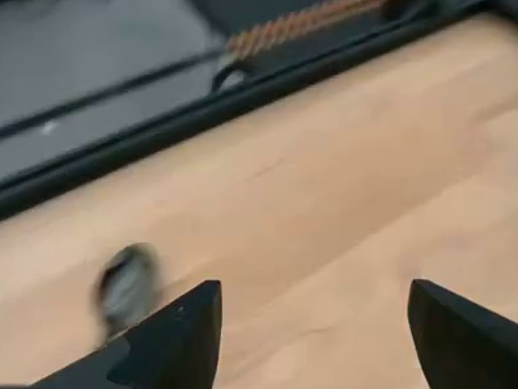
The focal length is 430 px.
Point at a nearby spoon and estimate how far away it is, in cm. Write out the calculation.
Location: (124, 282)
Edge pixels: (94, 297), (160, 286)
Apparent size = √((160 − 94)² + (297 − 286)²) = 67 px
Physical size ≈ 4.3 cm
Depth = focal length × physical size / apparent size = 430 × 4.3 / 67 = 27.6 cm
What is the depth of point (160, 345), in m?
0.07
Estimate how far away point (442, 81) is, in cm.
41.4
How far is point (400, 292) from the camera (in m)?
0.29
